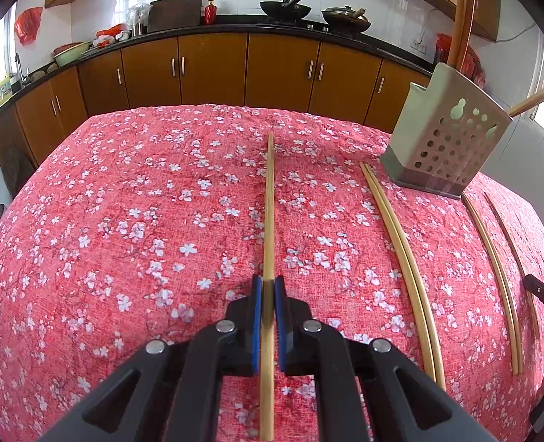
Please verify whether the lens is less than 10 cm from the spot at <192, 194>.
Nope

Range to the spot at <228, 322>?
7.7 cm

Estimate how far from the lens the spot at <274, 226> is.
16.1 cm

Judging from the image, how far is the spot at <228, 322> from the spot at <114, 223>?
13.1 cm

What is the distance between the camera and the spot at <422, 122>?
16.7 cm

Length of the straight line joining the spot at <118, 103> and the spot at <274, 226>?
156.3 cm

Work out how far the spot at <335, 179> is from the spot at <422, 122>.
10.9 cm

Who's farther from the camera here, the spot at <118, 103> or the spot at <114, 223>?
The spot at <118, 103>

